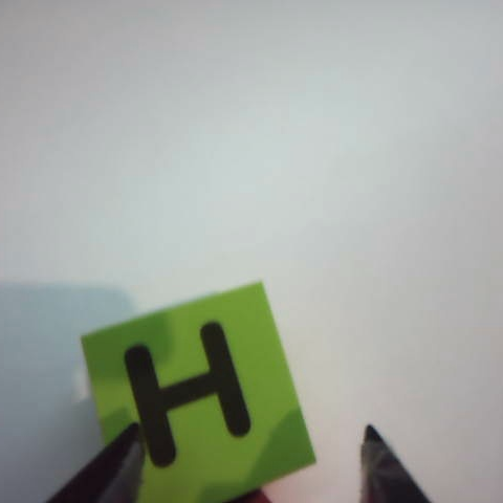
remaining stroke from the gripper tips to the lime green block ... 0.028 meters
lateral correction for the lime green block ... left
